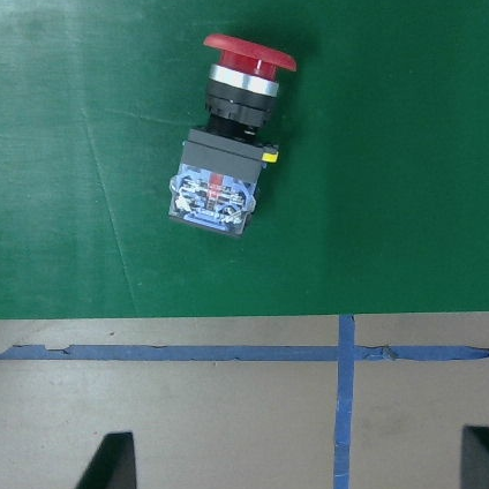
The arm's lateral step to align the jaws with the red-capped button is 1.5 cm to the left.
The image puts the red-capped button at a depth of 21.8 cm.
